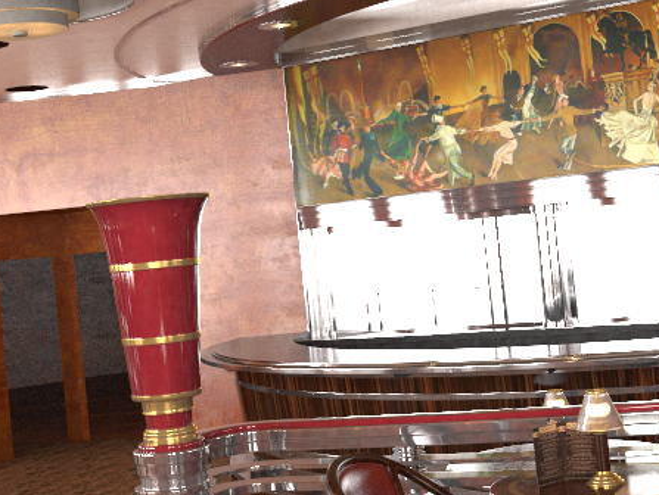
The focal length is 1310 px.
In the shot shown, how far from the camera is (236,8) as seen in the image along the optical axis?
9412mm

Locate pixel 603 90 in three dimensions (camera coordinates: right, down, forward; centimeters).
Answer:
(225, -129, 1071)

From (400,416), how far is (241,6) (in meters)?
5.79

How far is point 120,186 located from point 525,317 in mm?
4205

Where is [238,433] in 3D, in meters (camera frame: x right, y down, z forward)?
(-0.30, 0.60, 4.24)

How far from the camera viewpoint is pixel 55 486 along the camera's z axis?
11.2 meters

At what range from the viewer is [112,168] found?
12.8 metres

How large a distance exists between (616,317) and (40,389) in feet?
41.8

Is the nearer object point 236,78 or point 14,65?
point 14,65

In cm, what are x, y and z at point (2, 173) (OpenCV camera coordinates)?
(-325, -74, 1293)

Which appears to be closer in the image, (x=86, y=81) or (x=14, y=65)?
(x=14, y=65)

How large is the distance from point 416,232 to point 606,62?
93.3 inches

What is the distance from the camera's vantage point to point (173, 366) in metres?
3.96

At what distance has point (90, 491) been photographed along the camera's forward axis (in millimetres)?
10843

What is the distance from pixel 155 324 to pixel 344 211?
8138 millimetres

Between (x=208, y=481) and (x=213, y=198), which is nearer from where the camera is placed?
(x=208, y=481)

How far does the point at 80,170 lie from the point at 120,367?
10.9 metres

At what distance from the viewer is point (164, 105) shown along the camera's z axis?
41.8 ft

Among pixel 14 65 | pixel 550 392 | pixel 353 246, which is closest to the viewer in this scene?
pixel 550 392

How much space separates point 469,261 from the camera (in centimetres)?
1166

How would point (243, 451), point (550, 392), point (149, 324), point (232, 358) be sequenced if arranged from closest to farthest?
1. point (149, 324)
2. point (243, 451)
3. point (550, 392)
4. point (232, 358)

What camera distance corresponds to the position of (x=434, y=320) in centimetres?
1187

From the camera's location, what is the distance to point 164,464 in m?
3.95
